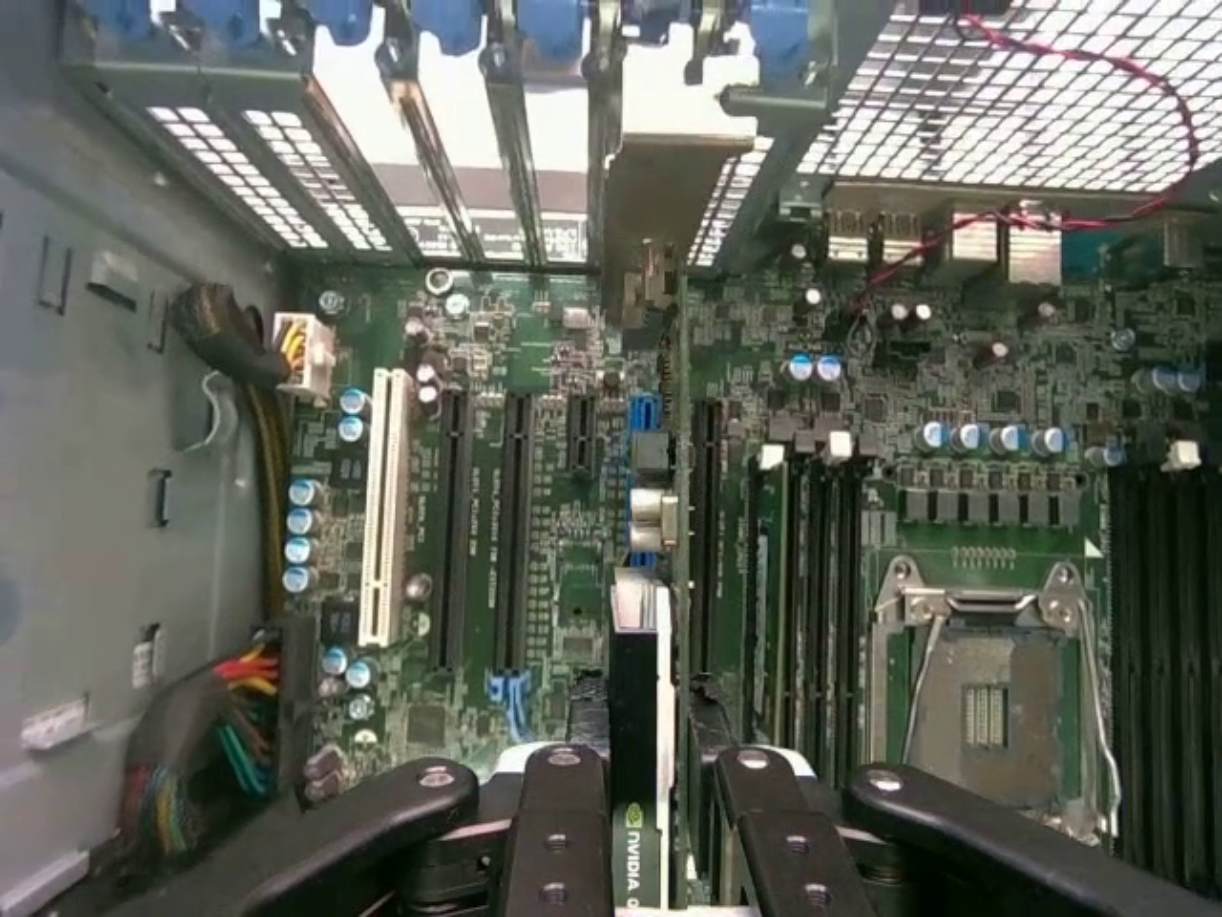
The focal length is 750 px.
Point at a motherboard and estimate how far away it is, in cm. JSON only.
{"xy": [902, 449], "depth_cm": 25.3}
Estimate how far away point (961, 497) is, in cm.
24.9
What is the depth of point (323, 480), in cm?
24.5
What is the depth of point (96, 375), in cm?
16.1
